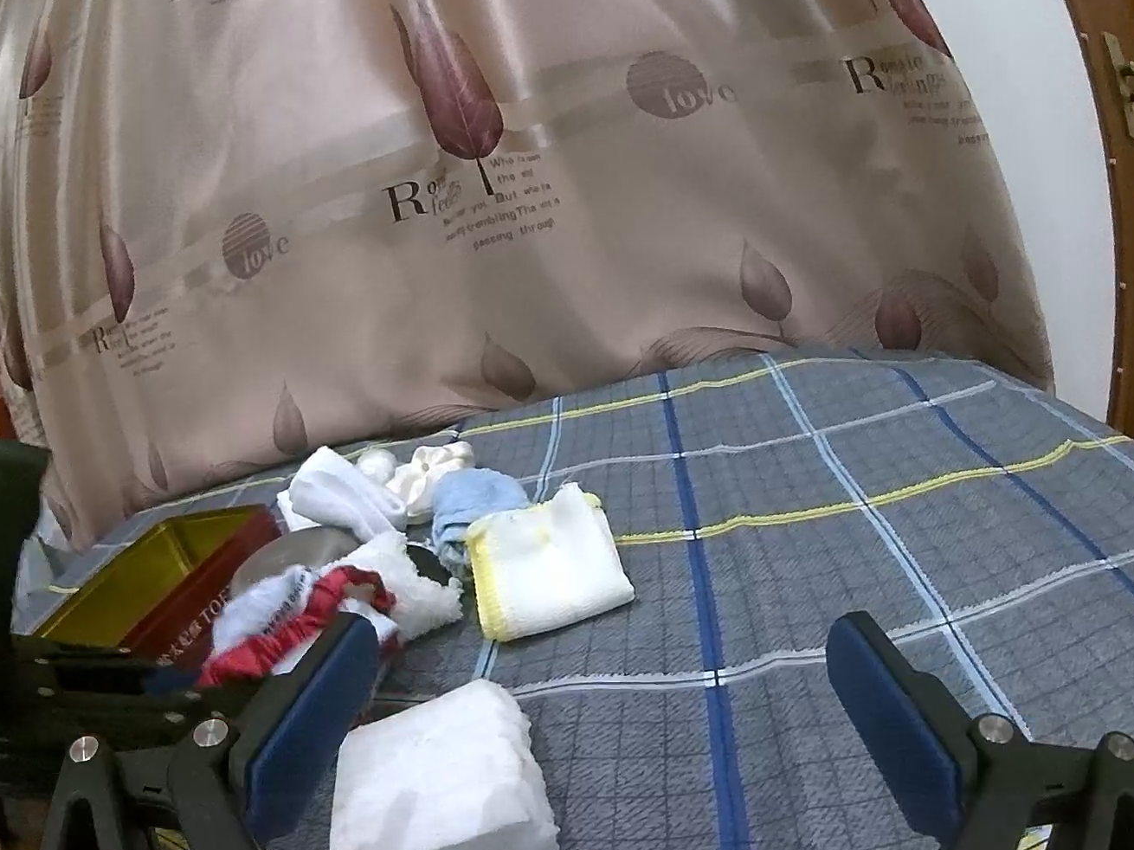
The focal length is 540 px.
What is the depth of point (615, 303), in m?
0.52
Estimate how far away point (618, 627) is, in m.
0.24
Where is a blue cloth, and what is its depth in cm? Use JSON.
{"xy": [464, 495], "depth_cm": 31.7}
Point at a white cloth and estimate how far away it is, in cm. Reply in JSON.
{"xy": [545, 566], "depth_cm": 25.1}
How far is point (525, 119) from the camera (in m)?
0.44
